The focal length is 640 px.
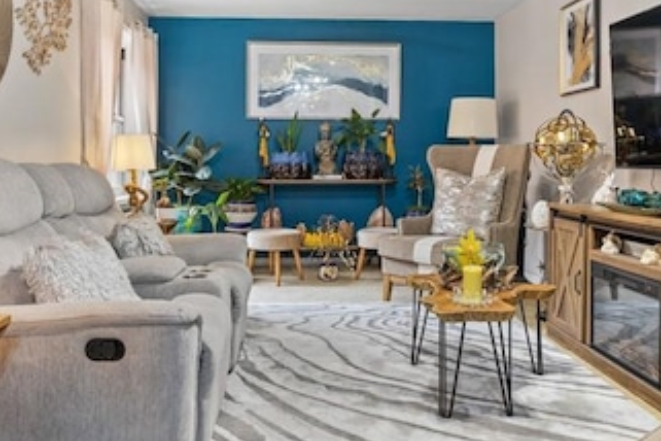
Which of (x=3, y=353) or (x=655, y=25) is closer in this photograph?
(x=3, y=353)

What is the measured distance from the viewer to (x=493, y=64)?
629 cm

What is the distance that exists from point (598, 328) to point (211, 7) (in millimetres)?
4147

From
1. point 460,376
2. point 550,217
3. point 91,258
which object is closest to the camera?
point 91,258

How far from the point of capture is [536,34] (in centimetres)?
525

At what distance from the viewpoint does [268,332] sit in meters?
3.74

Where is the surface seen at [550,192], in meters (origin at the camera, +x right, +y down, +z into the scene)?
(1.68, -0.22, 4.97)

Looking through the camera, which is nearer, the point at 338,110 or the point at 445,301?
the point at 445,301

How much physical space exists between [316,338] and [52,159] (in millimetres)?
1790

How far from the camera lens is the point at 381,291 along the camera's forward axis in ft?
16.3

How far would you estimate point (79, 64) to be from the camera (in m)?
3.92

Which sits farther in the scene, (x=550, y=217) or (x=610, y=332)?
(x=550, y=217)

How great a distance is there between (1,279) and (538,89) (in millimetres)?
4440

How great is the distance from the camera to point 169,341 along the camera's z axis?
1.74 metres

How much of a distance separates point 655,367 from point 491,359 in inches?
29.1

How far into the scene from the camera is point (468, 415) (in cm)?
256

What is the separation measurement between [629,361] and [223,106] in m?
4.27

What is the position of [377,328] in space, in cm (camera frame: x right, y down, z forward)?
(28, 63, 387)

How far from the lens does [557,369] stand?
3134mm

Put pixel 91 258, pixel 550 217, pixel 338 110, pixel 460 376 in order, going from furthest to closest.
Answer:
pixel 338 110 > pixel 550 217 > pixel 460 376 > pixel 91 258

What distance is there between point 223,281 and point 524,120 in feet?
12.3

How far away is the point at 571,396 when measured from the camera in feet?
9.11

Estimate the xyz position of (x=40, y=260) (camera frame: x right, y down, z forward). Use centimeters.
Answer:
(-90, 12, 198)
